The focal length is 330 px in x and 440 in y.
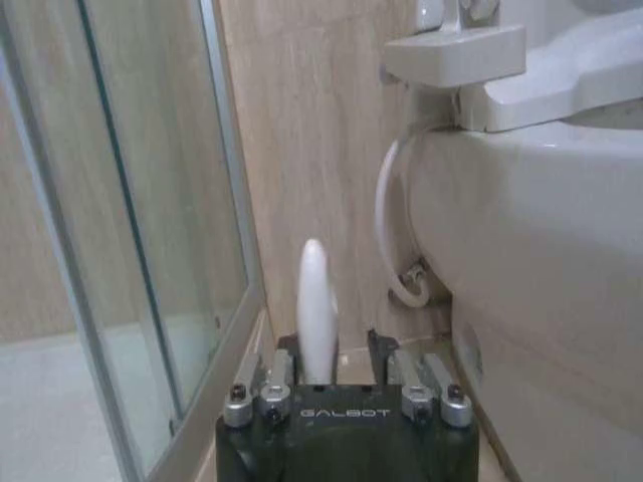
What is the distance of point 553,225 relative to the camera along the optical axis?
0.964 feet

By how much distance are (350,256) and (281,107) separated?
30.6 cm

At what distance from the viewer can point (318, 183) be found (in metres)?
0.766

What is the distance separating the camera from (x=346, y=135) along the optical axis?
0.748 m

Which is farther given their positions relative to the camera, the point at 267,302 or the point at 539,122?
the point at 267,302

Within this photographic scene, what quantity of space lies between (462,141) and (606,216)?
7.27 inches

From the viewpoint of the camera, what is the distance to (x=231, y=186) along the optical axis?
0.751 metres

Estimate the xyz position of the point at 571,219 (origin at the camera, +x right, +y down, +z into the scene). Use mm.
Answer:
(212, -18, 276)

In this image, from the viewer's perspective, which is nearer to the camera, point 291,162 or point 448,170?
point 448,170

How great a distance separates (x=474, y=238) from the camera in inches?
16.27

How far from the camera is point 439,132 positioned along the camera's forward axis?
1.544 ft

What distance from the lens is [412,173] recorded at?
0.564 meters

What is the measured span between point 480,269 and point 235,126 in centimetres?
55.7

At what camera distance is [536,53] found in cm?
37.9

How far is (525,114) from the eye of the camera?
0.352m

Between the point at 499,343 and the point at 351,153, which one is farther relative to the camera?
the point at 351,153

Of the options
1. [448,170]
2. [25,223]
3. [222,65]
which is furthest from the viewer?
[25,223]

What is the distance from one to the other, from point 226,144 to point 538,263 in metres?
0.622

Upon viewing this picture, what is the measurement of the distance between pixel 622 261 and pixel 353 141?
1.853 ft

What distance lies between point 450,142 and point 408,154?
13.4 centimetres

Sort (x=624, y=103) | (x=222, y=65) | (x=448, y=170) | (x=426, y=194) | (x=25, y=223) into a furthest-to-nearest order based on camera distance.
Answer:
(x=25, y=223) → (x=222, y=65) → (x=426, y=194) → (x=448, y=170) → (x=624, y=103)

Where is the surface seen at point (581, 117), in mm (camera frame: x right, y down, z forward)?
(280, -106, 350)

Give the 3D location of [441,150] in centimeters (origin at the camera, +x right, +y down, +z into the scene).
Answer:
(16.7, -10.3, 45.9)
